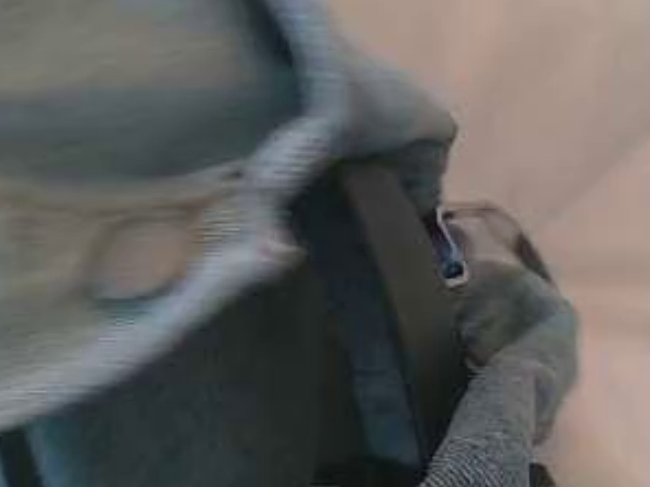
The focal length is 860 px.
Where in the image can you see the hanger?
[394,312]

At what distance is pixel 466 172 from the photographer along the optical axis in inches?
11.78

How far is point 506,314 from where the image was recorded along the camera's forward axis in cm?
24.2

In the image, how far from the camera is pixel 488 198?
0.981 ft

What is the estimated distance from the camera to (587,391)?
279 millimetres

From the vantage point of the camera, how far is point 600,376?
0.283 metres

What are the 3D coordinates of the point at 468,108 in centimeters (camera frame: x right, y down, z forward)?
(5.2, -4.9, 31.0)

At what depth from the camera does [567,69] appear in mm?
333

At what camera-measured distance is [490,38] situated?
1.078 feet

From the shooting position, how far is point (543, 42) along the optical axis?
0.335 metres

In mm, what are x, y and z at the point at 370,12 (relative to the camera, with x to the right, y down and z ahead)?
(17, -85, 319)
